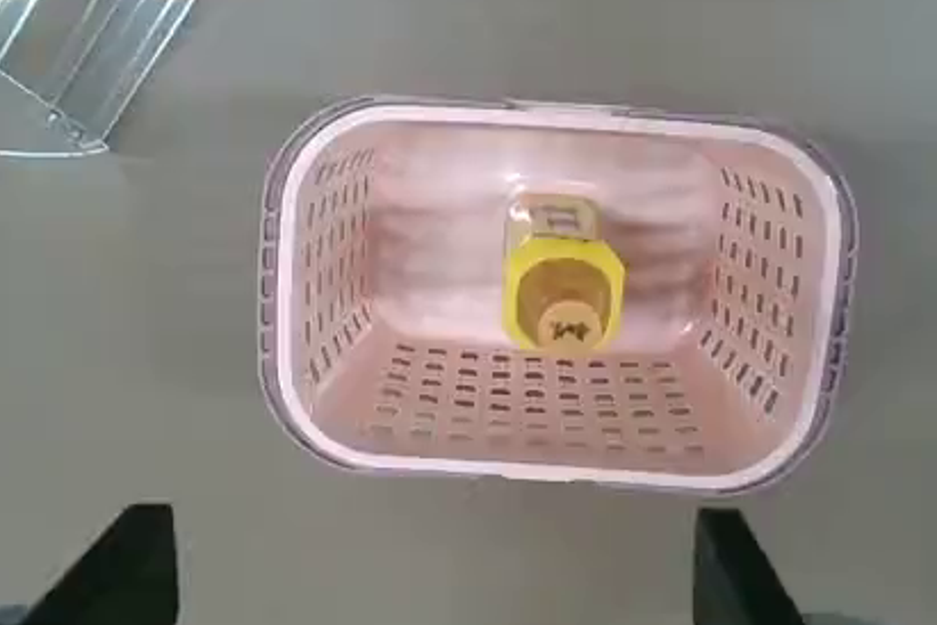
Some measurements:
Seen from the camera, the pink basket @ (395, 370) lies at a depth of 575 mm.
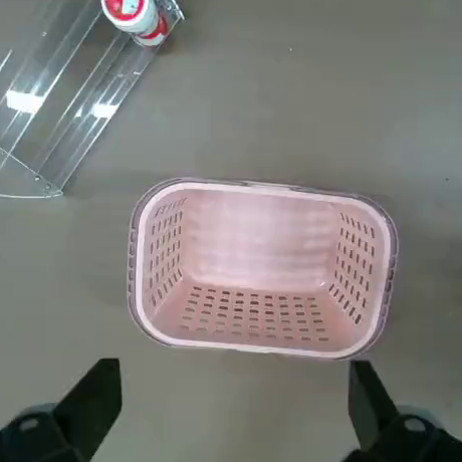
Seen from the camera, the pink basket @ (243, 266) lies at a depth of 613 mm.
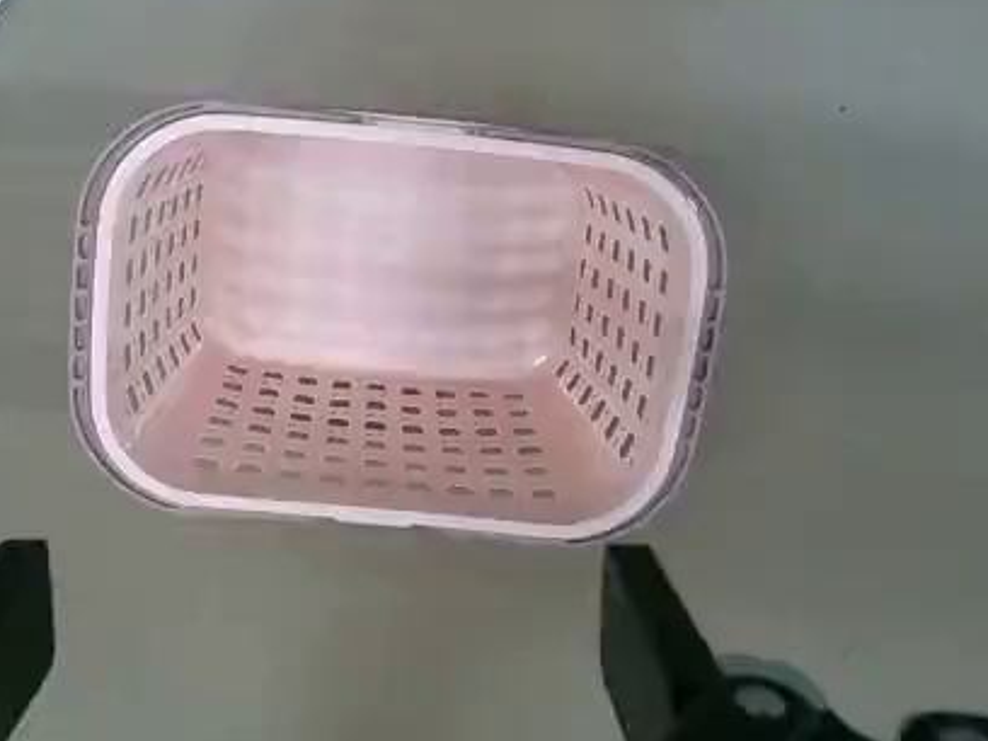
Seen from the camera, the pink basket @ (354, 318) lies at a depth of 612 mm.
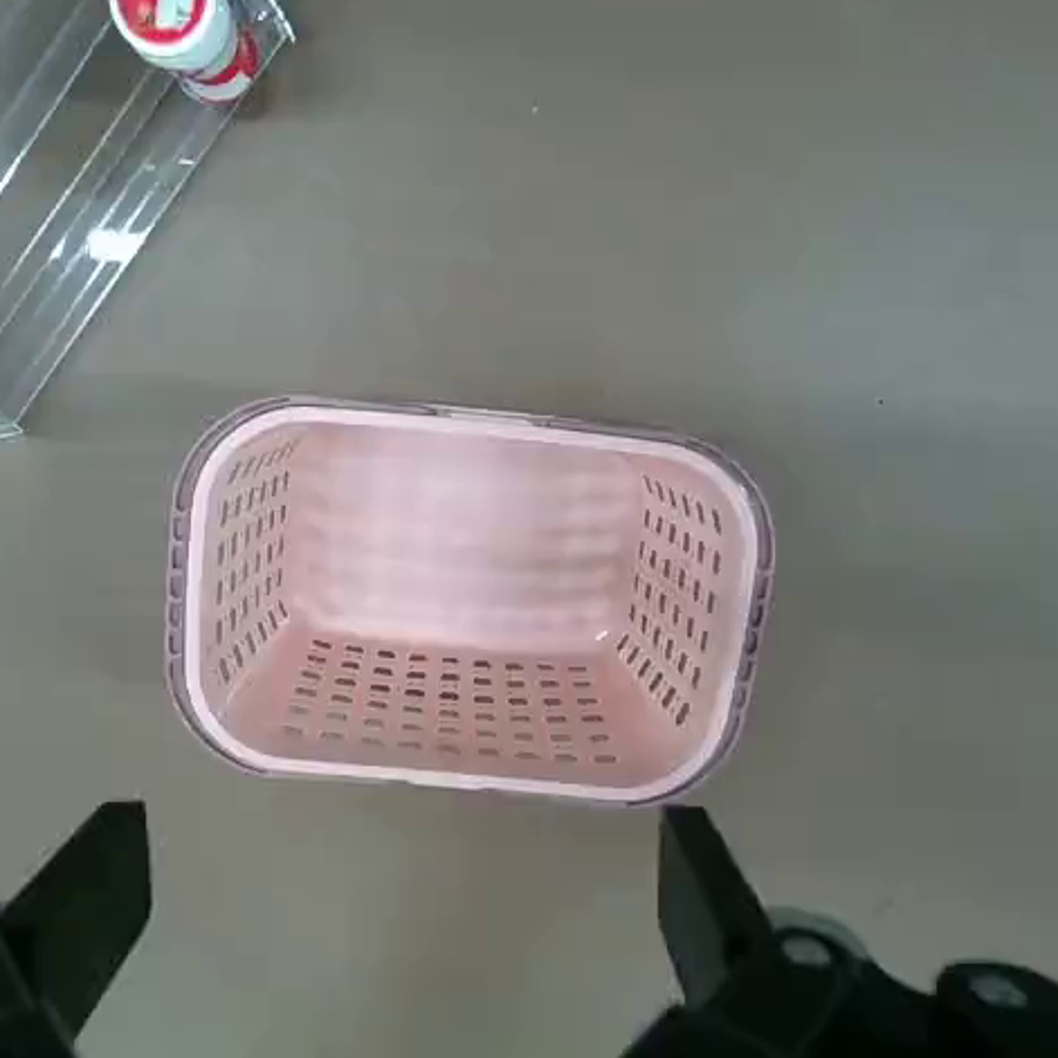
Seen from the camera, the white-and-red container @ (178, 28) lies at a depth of 427 mm.
